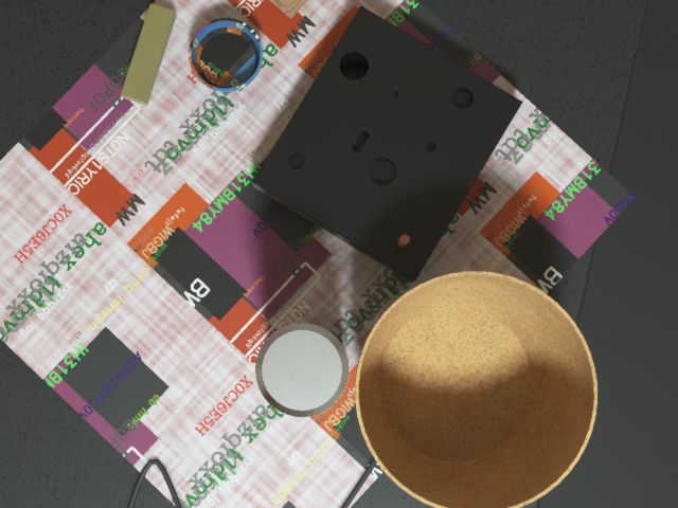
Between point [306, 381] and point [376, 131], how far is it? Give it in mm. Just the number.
197
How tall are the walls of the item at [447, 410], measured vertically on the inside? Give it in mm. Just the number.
103
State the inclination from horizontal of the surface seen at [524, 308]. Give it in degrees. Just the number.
80
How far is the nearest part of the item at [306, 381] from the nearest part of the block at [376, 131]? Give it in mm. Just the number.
58
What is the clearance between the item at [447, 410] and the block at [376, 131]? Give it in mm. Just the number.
12
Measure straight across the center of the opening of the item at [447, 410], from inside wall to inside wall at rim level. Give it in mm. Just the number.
137
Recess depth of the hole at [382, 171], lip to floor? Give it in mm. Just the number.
6
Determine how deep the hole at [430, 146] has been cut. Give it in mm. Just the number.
5
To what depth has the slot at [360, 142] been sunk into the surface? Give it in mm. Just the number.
8
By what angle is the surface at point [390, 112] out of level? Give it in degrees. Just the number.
0
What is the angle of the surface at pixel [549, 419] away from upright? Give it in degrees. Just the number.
14
